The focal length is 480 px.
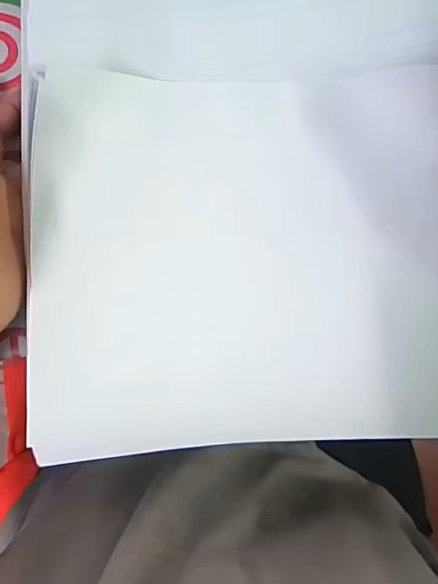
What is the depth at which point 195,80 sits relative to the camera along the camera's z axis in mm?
279

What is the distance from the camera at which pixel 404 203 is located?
28.6cm

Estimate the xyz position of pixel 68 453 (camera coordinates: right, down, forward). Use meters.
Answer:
(-0.087, 0.089, 0.274)

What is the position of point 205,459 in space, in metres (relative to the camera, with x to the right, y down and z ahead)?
(-0.013, 0.112, 0.346)

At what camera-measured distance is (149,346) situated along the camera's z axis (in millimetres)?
296

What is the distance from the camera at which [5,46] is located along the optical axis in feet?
0.971

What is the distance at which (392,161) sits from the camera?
0.924 ft

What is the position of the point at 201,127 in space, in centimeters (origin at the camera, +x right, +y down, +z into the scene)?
(-1.3, -10.4, 28.7)

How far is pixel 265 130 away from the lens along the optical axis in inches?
11.38

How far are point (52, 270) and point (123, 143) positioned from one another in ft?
0.284

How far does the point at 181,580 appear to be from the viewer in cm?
25.4

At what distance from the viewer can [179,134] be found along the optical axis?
11.25 inches

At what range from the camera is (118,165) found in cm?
27.8
